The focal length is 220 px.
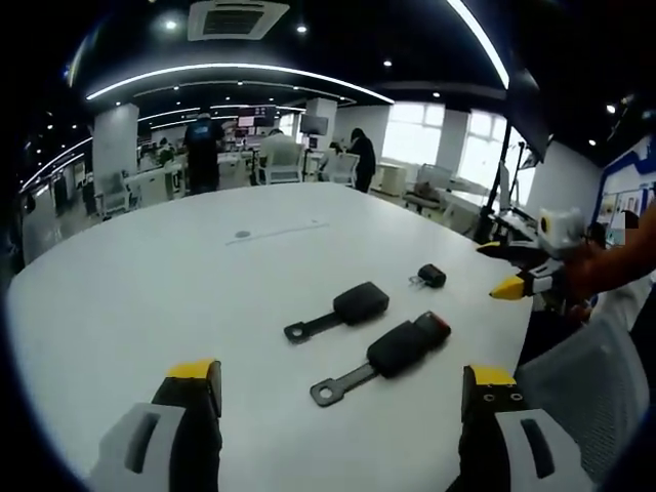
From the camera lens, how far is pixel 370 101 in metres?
5.081

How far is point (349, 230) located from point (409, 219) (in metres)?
0.314

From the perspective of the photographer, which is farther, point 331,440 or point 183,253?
point 183,253

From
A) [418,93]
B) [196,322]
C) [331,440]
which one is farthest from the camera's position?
[418,93]

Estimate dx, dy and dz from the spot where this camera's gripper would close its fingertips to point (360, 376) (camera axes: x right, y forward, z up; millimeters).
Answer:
(23, 111, -70)

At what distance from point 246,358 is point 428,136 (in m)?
5.599

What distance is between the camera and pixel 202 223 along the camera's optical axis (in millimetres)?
537

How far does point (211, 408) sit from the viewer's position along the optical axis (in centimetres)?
6.1

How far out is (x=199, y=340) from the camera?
0.764ft

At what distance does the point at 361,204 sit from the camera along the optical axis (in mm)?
879

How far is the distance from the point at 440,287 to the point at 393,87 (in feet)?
19.096

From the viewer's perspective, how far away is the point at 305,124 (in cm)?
401.2

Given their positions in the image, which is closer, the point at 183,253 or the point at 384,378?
the point at 384,378

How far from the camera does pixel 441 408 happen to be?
194 millimetres

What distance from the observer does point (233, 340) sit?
0.247 metres

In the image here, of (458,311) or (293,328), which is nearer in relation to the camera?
(293,328)

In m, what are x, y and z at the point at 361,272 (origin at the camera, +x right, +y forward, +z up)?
(0.048, 0.427, -0.015)

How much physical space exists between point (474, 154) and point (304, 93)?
15.879 feet

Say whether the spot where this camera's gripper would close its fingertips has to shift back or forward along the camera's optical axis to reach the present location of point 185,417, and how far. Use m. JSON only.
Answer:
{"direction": "back", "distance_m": 0.066}

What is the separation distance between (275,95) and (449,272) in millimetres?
6984

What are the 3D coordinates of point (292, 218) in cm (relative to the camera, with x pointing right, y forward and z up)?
(-13.2, 63.4, 13.7)

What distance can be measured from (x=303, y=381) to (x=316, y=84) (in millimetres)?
6382

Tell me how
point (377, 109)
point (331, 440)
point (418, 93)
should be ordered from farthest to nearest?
point (377, 109)
point (418, 93)
point (331, 440)

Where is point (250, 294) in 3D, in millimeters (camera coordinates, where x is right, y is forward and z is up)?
(-138, 328, -48)

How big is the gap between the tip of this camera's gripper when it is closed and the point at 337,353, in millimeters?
153

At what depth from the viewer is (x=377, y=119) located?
201.60 inches

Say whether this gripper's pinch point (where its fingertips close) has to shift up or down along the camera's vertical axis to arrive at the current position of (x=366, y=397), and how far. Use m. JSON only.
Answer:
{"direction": "down", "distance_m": 0.088}
